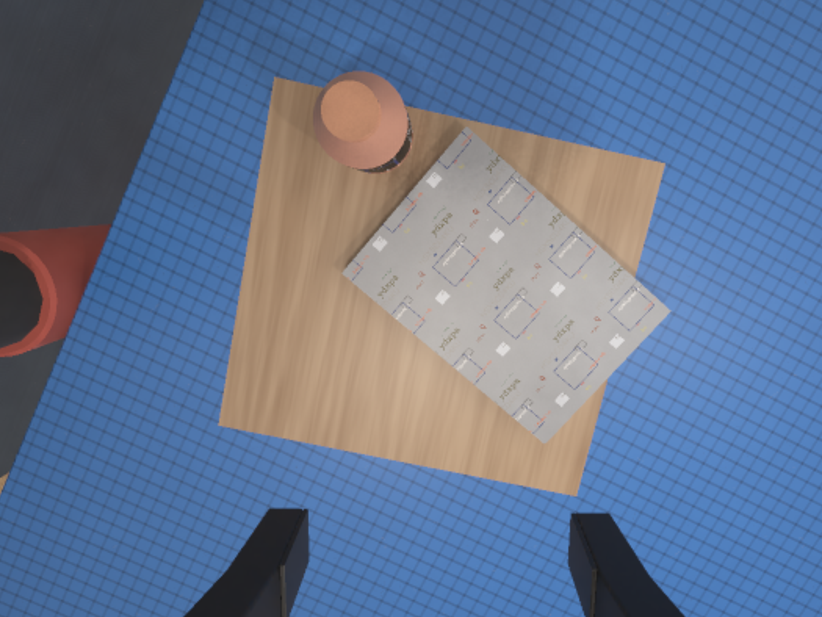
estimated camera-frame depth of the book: 423 mm
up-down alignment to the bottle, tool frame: up 122 mm
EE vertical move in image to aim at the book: up
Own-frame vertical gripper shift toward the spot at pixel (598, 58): up
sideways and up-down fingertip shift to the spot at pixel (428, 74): left 10 mm, up 167 mm
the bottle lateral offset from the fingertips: left 40 mm
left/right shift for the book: right 45 mm
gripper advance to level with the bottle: 176 mm
